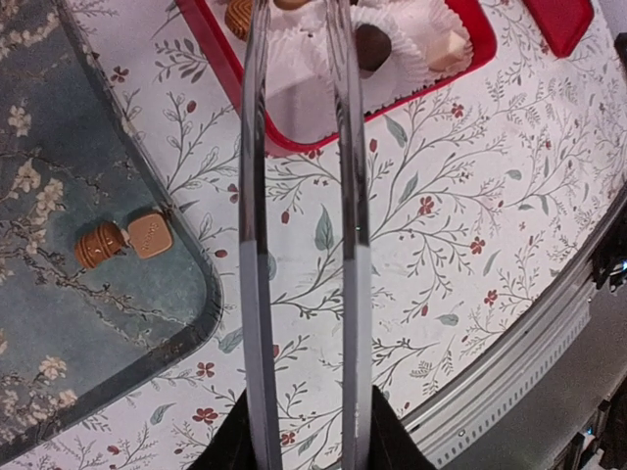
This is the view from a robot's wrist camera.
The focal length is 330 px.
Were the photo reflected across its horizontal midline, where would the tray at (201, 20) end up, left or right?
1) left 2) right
1
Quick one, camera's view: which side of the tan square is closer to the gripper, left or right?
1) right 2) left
1
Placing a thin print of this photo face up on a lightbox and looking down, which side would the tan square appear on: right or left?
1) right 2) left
2
